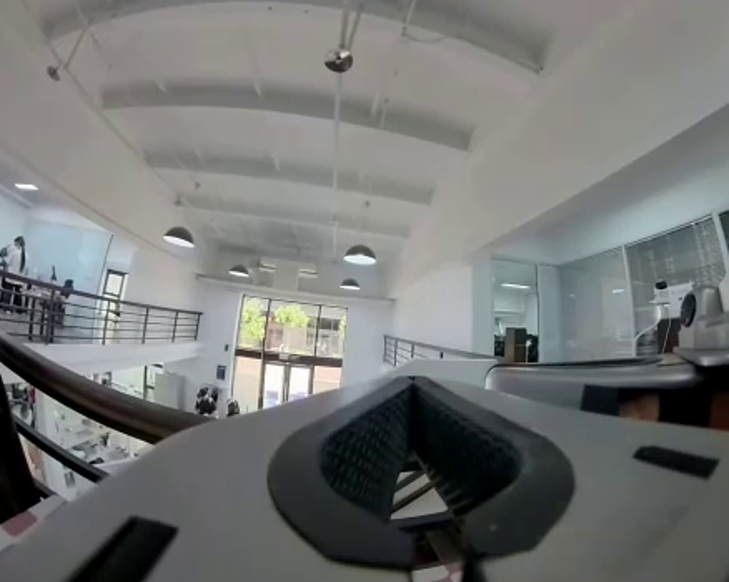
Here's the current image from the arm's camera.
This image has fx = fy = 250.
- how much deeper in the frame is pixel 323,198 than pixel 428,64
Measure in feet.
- ~8.4 feet.
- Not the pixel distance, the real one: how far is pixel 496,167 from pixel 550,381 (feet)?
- ~9.4 feet.
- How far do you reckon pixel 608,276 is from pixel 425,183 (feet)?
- ~10.2 feet.
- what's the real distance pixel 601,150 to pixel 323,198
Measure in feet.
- ~13.4 feet.
